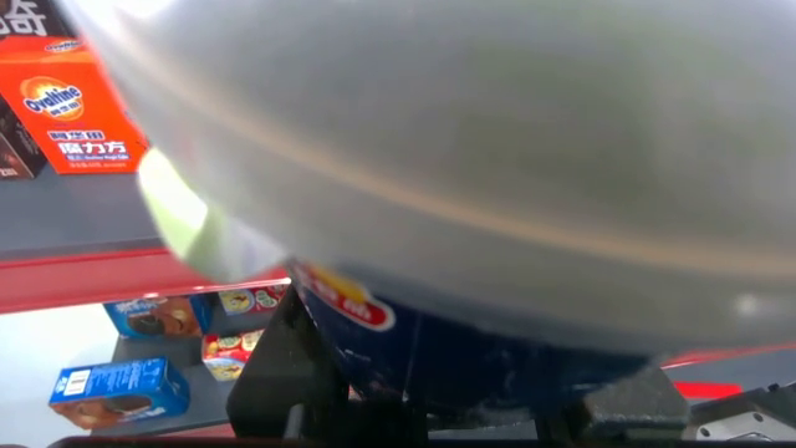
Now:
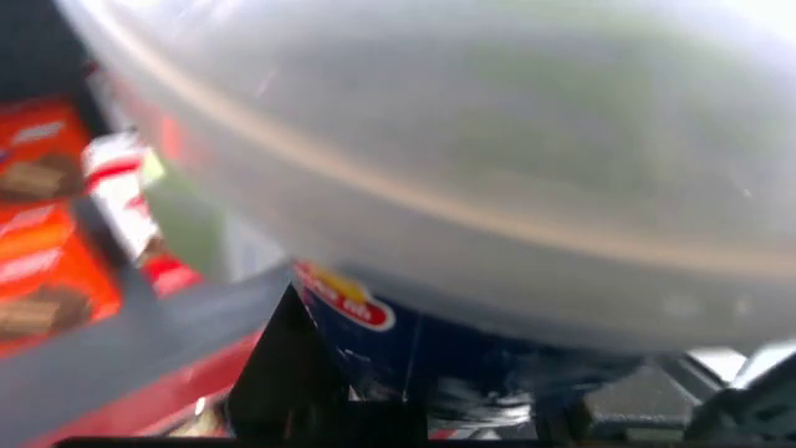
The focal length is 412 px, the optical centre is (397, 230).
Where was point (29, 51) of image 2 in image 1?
out of view
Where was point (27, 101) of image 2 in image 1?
out of view
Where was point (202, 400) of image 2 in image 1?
hidden
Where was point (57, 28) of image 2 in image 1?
out of view
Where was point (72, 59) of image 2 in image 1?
out of view
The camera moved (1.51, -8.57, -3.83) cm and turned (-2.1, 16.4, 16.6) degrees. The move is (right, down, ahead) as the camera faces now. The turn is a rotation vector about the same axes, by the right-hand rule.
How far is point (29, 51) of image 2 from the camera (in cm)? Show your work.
In image 1: out of view, so can't triangulate
Depth by eye ≈ 37.5 cm
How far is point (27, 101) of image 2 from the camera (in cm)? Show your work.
In image 1: out of view, so can't triangulate
Depth by eye ≈ 38.9 cm
